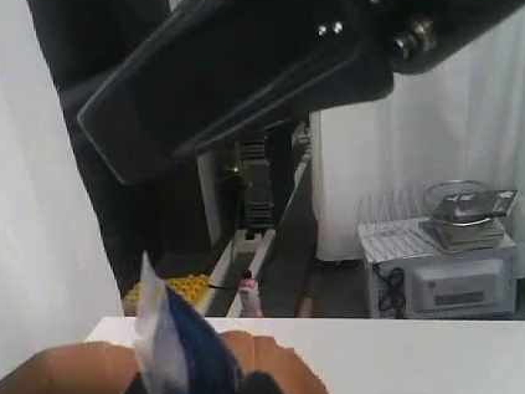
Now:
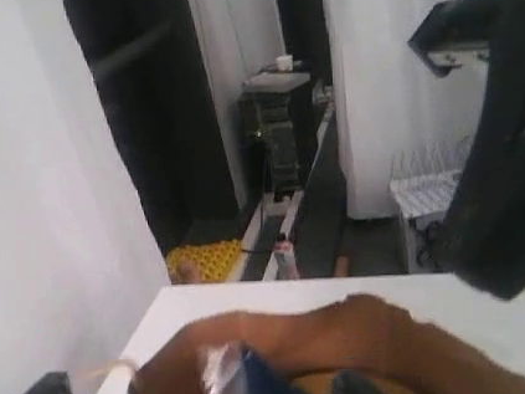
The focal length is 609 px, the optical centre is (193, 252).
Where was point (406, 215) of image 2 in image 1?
[370, 260]
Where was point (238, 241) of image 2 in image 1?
[206, 276]
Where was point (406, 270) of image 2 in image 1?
[368, 315]
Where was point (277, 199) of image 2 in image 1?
[249, 236]
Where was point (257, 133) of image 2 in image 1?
[234, 169]
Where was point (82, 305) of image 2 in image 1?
[19, 329]
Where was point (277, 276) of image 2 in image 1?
[240, 313]
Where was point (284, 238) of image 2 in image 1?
[251, 275]
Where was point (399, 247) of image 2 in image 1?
[363, 292]
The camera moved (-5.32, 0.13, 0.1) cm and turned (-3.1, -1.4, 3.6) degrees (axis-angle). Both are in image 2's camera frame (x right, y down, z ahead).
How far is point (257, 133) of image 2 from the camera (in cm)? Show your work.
Same point in image 1: (234, 169)
Lens distortion: small
Without the rotation = (234, 169) rotated by (3.1, 1.4, -3.6) degrees = (243, 132)
Shift in x = 243 - 257 = -14 px
Pixels from centre = 243 - 193 = 50 px
Depth = (focal length * move right - pixels from centre * move ahead) / shift = (609 * (-5.32) - 50 * 0.1) / (-14) = (-3239.88 - 5) / (-14) = -3244.88 / (-14) = 231.8 cm
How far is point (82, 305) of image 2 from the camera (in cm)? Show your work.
Same point in image 1: (19, 329)
Lens distortion: small
Without the rotation = (19, 329) rotated by (3.1, 1.4, -3.6) degrees = (40, 305)
Shift in x = 40 - 82 = -42 px
Pixels from centre = 40 - 193 = -153 px
Depth = (focal length * move right - pixels from centre * move ahead) / shift = (609 * (-5.32) - (-153) * 0.1) / (-42) = (-3239.88 - (-15.3)) / (-42) = -3224.58 / (-42) = 76.8 cm
